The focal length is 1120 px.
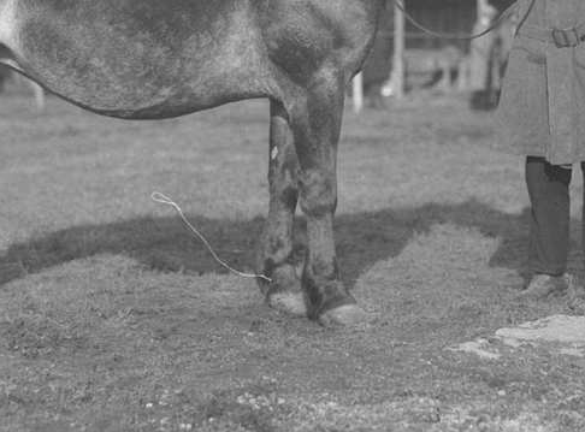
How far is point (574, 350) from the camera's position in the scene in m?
4.28

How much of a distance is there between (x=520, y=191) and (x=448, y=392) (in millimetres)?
6079

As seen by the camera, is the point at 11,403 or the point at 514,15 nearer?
the point at 11,403

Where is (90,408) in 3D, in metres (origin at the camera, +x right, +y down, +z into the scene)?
(-0.63, 0.60, 3.59)

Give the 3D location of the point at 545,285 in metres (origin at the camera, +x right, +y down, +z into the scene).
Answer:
(1.19, 0.32, 5.32)

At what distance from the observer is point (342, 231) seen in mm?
7517

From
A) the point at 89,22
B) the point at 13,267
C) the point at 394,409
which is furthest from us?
the point at 13,267

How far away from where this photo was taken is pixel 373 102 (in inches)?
918

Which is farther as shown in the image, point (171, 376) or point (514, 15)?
point (514, 15)

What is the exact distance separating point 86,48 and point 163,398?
1704mm

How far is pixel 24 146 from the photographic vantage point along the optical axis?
1455 centimetres

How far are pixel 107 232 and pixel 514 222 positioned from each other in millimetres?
2808

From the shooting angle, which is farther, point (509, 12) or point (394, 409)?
point (509, 12)

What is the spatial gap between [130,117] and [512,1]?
1.93 meters

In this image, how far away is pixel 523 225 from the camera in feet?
25.1

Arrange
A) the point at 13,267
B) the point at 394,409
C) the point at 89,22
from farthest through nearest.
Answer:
1. the point at 13,267
2. the point at 89,22
3. the point at 394,409

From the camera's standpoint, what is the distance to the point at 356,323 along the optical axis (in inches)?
188

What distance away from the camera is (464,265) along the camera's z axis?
20.6ft

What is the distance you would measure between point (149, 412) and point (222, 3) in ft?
6.25

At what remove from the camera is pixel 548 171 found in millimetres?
5281

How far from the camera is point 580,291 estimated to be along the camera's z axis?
5.29 m

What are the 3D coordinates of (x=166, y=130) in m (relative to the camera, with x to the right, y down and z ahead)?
(-1.90, -1.29, 16.82)

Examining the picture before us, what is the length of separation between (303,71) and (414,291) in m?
1.38
